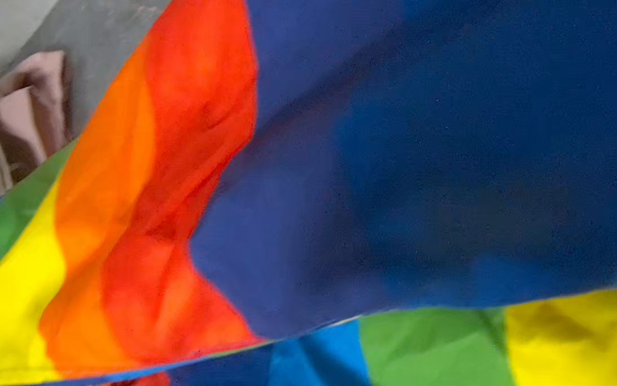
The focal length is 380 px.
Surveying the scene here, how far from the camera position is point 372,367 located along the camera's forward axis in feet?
0.552

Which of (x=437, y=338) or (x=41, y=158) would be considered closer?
(x=437, y=338)

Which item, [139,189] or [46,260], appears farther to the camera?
[46,260]

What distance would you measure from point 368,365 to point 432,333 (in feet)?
0.119

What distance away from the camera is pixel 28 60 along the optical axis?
420 millimetres

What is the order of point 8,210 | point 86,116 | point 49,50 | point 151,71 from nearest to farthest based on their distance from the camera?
point 151,71
point 8,210
point 86,116
point 49,50

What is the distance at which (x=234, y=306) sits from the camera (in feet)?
0.505

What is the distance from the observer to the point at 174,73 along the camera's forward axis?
0.193m

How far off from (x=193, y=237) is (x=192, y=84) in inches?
2.63

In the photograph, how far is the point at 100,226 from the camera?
0.719ft

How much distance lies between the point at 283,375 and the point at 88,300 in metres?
0.102

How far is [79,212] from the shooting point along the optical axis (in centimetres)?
23.0

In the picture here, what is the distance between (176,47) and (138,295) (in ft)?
0.350

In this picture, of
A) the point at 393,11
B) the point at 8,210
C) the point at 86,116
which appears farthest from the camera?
the point at 86,116

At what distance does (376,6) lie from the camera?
13.8 centimetres

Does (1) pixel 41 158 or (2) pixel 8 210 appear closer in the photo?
(2) pixel 8 210

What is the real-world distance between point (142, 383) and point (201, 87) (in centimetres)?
22.3

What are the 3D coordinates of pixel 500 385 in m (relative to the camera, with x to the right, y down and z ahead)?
(0.074, 0.070, 0.131)

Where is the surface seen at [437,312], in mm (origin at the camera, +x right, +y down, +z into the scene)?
(55, 48, 150)

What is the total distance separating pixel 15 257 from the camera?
0.847ft

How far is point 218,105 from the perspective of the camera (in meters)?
0.180

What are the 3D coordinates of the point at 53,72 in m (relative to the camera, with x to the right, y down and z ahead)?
(-0.225, -0.099, 0.401)

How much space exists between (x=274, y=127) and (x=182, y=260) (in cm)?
6.5
